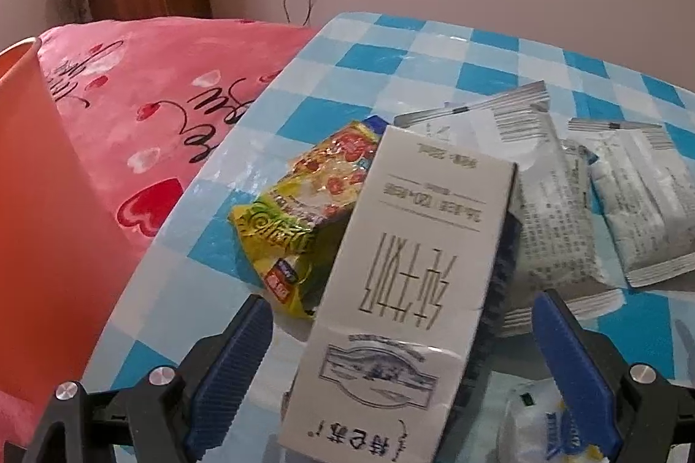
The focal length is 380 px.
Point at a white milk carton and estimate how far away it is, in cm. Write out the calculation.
Position in the image: (407, 305)
Edges: (328, 280), (490, 340)
Size in pixels = √((490 − 328)² + (340 − 280)²) = 173 px
Actual size ≈ 6.0 cm
Distance = focal length × actual size / size in pixels = 380 × 6.0 / 173 = 13.2 cm
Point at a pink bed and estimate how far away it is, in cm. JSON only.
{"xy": [161, 91], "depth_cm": 50.5}
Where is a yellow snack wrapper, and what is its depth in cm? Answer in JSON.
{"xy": [302, 219], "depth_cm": 17.0}
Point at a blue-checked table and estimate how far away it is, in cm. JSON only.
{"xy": [443, 54], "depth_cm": 36.3}
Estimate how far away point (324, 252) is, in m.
0.169
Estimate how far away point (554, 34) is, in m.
1.267
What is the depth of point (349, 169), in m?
0.189
